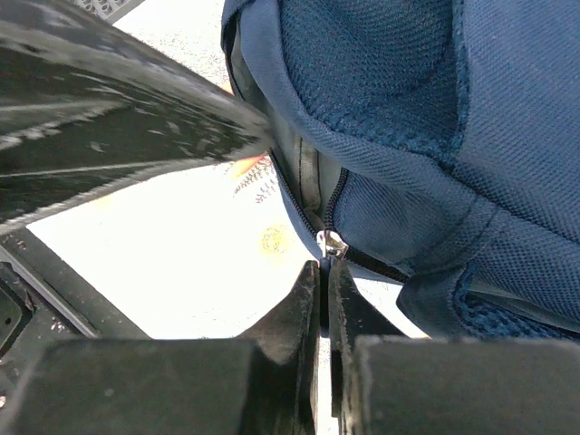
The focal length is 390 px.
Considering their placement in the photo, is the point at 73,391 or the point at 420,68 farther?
the point at 420,68

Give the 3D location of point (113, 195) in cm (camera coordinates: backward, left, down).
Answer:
(-37.0, 15.8, -2.0)

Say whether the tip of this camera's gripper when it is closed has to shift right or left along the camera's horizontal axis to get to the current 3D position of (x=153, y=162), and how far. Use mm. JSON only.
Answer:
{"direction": "left", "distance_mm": 49}

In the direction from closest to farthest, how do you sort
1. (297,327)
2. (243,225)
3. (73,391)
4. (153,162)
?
(73,391) < (297,327) < (153,162) < (243,225)

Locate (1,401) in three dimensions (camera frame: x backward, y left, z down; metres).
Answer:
(-0.343, 0.237, 0.152)

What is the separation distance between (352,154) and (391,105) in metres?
0.02

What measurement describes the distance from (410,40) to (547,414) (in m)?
0.11

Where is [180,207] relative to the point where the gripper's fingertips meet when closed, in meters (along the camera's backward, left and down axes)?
(-0.194, 0.105, -0.029)

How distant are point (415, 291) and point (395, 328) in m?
0.04

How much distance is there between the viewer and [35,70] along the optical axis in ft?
0.26

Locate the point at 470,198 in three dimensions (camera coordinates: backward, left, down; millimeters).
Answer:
(-95, -46, -5)

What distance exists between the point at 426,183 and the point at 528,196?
0.087 feet

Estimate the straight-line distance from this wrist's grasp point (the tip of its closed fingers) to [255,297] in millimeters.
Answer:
161

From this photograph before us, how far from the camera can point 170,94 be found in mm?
87

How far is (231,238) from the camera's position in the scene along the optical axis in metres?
0.32

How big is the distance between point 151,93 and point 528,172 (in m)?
0.09

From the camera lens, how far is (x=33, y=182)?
10.2cm

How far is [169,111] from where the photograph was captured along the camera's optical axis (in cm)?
9.1

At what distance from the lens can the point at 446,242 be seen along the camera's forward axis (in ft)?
0.34

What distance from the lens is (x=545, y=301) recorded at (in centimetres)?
10.0

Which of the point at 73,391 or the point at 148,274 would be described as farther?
the point at 148,274

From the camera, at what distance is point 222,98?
0.306 ft

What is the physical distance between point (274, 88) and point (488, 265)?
0.08 metres

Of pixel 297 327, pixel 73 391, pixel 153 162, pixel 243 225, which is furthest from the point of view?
pixel 243 225

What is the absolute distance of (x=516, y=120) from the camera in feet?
0.31

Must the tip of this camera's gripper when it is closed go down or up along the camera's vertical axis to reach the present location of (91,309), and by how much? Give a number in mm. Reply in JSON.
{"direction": "down", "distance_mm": 58}

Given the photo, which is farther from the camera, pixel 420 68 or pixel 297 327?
pixel 420 68
